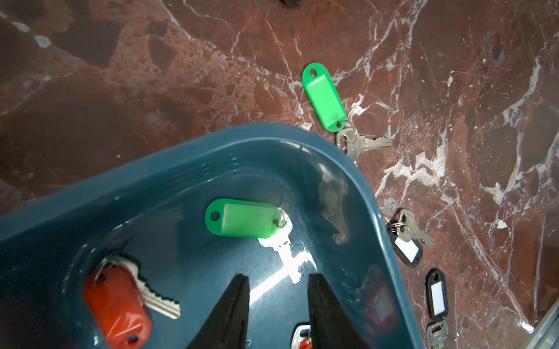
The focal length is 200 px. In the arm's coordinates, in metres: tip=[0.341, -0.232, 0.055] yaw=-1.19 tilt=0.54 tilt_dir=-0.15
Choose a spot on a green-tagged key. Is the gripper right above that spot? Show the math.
Green-tagged key: at (242, 217)
Where the gripper would land: (262, 252)
Gap right in the image ≈ -0.014 m
Gap up in the image ≈ 0.025 m
Image right, in the arm's axes = (cos(yaw), sin(yaw)) = (cos(-1.19), sin(-1.19)) = (0.372, -0.928)
Image up, in the arm's axes = (-sin(yaw), cos(yaw)) = (0.928, 0.372)
Move = gap right × image right + gap up × image up = -0.014 × (0.372, -0.928) + 0.025 × (0.928, 0.372) = (0.018, 0.022) m
Target = tip + move = (0.341, -0.232) + (0.018, 0.022) = (0.359, -0.210) m
Length of the move = √(0.018² + 0.022²) = 0.028 m
Lined up (within 0.02 m)? 0.028 ≥ 0.02, so no
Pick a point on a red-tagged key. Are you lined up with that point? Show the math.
Red-tagged key: at (117, 302)
Where the gripper would land: (262, 252)
Gap right in the image ≈ -0.081 m
Gap up in the image ≈ -0.014 m
Image right, in the arm's axes = (cos(yaw), sin(yaw)) = (cos(-1.19), sin(-1.19)) = (0.372, -0.928)
Image up, in the arm's axes = (-sin(yaw), cos(yaw)) = (0.928, 0.372)
Move = gap right × image right + gap up × image up = -0.081 × (0.372, -0.928) + (-0.014) × (0.928, 0.372) = (-0.043, 0.070) m
Target = tip + move = (0.341, -0.232) + (-0.043, 0.070) = (0.298, -0.162) m
Length of the move = √((-0.043)² + 0.070²) = 0.082 m
Lined up (within 0.02 m)? 0.082 ≥ 0.02, so no
